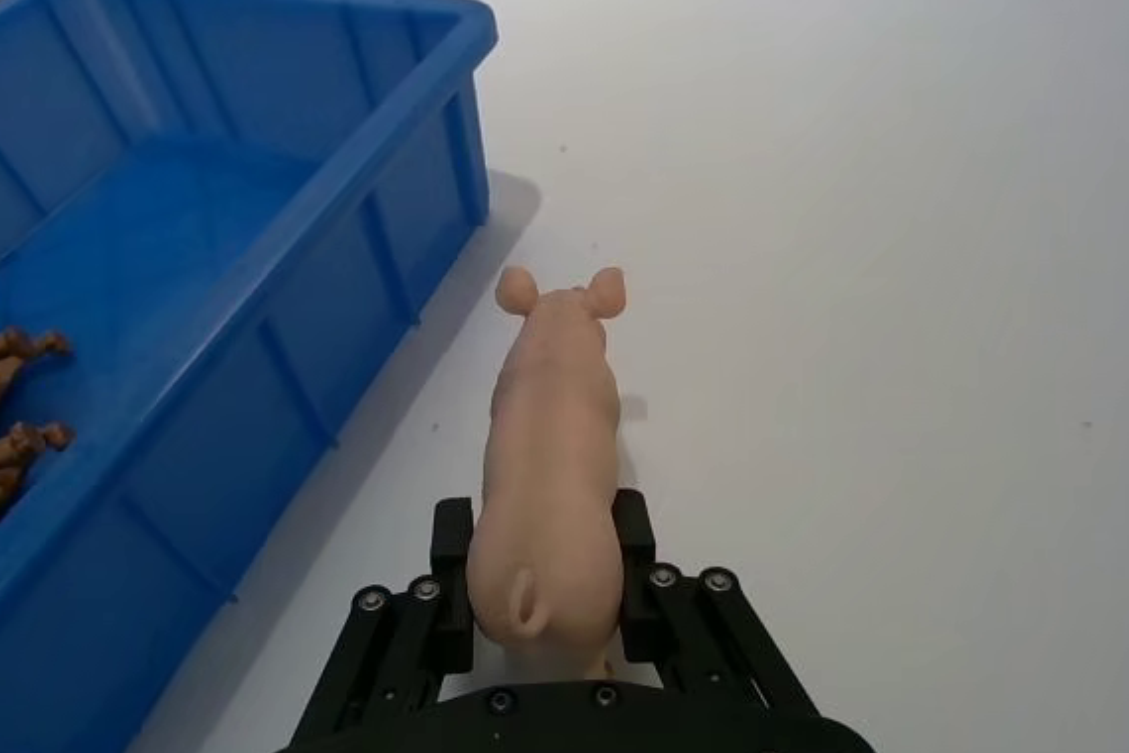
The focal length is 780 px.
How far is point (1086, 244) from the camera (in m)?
0.24
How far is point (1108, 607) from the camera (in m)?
0.17
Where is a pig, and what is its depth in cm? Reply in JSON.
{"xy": [545, 557], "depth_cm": 14.6}
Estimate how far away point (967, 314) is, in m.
0.23
